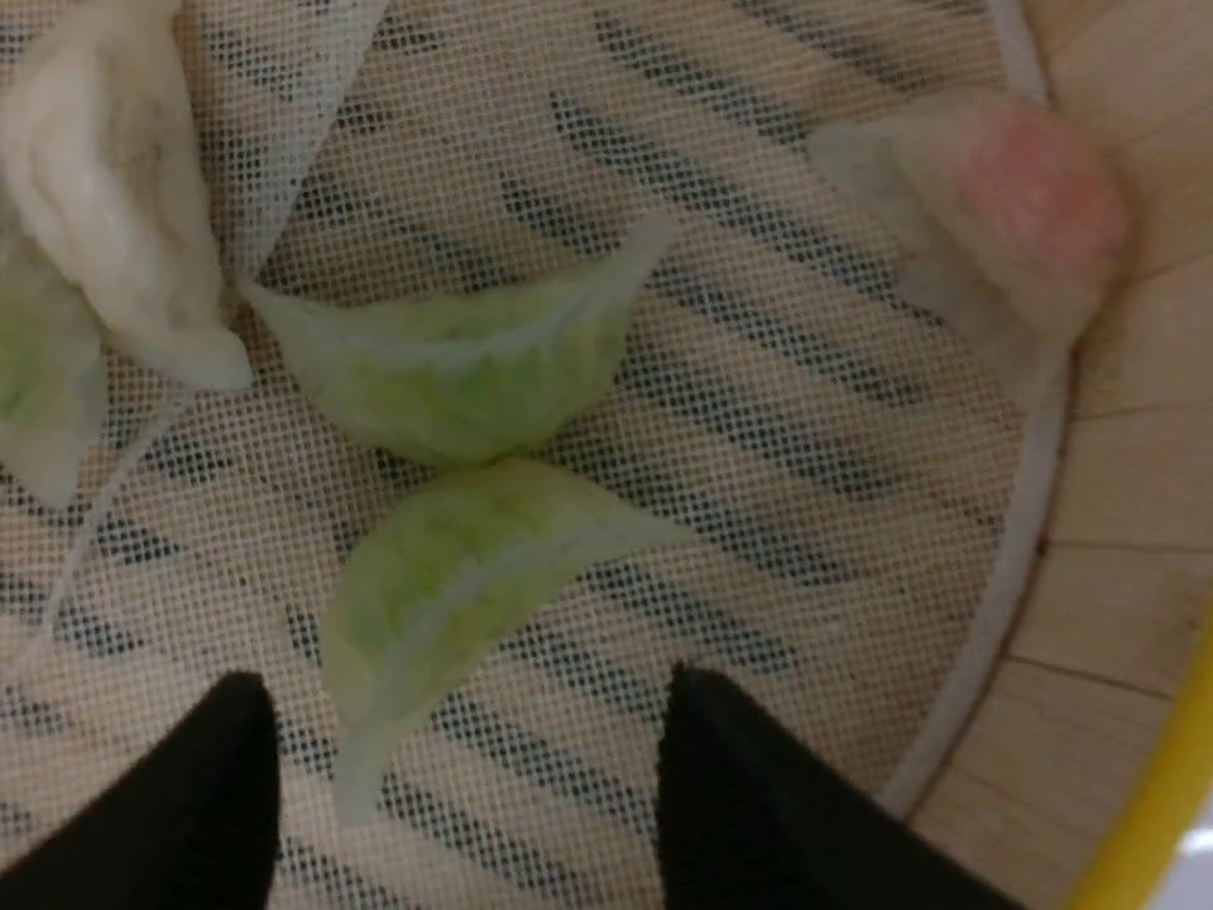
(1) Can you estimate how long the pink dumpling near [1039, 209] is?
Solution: 1.4 inches
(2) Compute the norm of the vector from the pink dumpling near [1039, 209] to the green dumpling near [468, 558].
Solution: 3.4 inches
